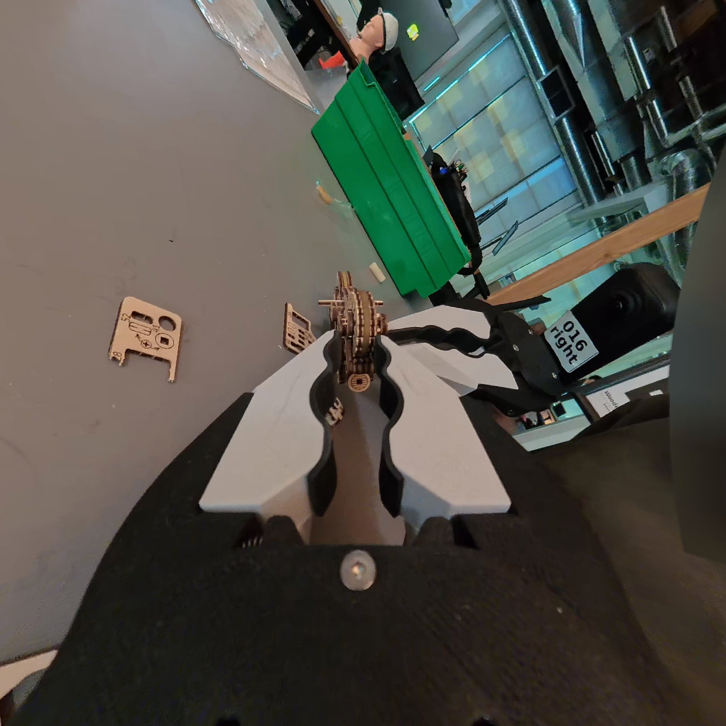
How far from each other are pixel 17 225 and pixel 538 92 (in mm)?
6575

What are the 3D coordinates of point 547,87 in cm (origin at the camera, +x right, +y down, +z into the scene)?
(265.9, -396.8, 439.3)

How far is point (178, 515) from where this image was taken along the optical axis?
0.06 meters

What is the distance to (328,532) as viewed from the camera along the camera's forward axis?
6.26 inches

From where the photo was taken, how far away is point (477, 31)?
4.79 m

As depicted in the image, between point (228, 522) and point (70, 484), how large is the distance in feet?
0.21

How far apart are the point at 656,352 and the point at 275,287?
13.699 feet

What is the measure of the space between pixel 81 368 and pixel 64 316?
0.77 inches

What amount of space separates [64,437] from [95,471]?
0.01 metres

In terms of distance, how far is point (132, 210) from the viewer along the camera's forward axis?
14.2 centimetres

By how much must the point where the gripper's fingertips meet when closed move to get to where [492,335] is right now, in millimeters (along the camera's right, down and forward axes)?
(95, -5, 72)

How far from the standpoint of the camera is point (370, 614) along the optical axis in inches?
1.79

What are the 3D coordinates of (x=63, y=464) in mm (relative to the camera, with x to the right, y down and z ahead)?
(-87, 30, 89)

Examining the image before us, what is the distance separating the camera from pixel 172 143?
185 millimetres

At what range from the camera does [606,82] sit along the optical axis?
356.1cm

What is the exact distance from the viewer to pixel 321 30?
2.07 metres

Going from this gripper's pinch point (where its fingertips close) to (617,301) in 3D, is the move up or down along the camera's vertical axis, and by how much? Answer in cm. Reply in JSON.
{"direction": "up", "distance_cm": 2.5}

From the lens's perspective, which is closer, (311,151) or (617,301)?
(617,301)

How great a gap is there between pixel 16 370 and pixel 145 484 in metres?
0.05

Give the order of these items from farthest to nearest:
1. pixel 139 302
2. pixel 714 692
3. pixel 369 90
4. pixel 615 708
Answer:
pixel 369 90 > pixel 714 692 > pixel 139 302 > pixel 615 708

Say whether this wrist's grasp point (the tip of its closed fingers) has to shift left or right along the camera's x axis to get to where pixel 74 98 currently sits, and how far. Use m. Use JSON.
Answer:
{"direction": "left", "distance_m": 0.135}

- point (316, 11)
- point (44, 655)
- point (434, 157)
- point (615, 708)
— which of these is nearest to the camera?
point (615, 708)

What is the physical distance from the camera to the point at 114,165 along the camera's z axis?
0.14m

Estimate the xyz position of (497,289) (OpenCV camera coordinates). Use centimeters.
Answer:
(201.3, -111.0, 457.4)

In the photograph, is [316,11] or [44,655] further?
[316,11]

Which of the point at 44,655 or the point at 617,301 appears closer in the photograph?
the point at 44,655

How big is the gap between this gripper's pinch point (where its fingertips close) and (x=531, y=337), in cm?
16.2
